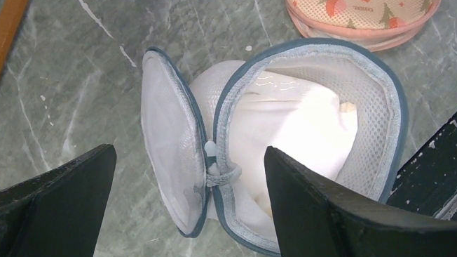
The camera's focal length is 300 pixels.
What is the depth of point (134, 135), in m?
0.332
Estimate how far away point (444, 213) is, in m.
0.344
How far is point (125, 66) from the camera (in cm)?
34.2
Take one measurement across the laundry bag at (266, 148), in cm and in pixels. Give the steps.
Real size ~ 20.1 cm
Opposite edges: (148, 155), (403, 140)
Size in pixels = sqrt((403 - 148)**2 + (155 - 140)**2) = 255 px
